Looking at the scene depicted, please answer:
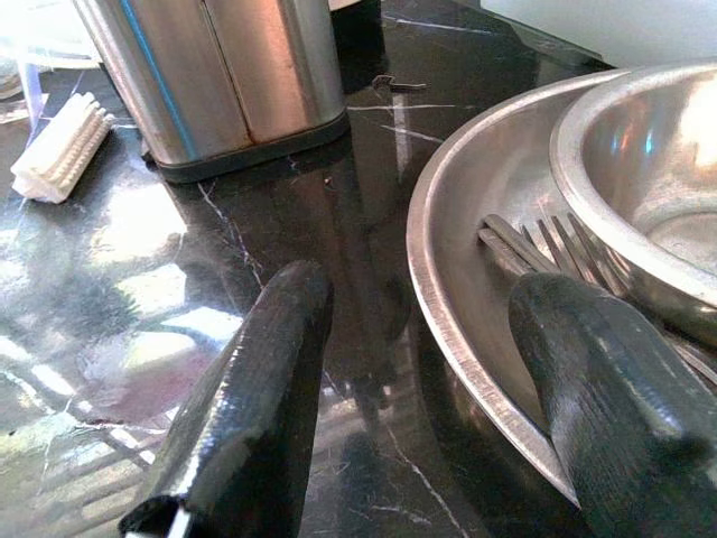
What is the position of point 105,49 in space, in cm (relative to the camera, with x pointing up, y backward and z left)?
(10.1, -20.2, 11.8)

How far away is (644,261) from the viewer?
0.342ft

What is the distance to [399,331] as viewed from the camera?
14.7 centimetres

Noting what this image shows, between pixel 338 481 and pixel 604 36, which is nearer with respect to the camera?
pixel 338 481

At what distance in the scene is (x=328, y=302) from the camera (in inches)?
3.52

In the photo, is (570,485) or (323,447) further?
(323,447)

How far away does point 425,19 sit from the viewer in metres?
0.36

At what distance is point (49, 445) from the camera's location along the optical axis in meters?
0.14

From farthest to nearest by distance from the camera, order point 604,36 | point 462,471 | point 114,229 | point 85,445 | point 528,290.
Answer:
point 604,36, point 114,229, point 85,445, point 462,471, point 528,290

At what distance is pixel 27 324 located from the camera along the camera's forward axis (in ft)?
0.58

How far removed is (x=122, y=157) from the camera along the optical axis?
0.878 feet

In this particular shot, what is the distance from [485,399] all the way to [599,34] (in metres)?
0.31

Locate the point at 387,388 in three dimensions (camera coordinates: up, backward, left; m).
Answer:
(-0.035, -0.134, -0.007)

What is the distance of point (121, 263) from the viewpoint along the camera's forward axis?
197mm

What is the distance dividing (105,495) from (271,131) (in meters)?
0.18

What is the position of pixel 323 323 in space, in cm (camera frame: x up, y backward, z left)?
(-1.0, -8.3, 0.8)

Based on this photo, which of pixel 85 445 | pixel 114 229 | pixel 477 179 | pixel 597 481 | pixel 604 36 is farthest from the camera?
pixel 604 36

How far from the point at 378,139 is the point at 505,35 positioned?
0.15 metres

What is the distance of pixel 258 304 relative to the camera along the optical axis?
0.08m

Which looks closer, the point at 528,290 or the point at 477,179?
the point at 528,290

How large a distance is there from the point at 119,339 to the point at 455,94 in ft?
0.72

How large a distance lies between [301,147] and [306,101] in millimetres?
24

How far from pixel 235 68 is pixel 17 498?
18.6cm
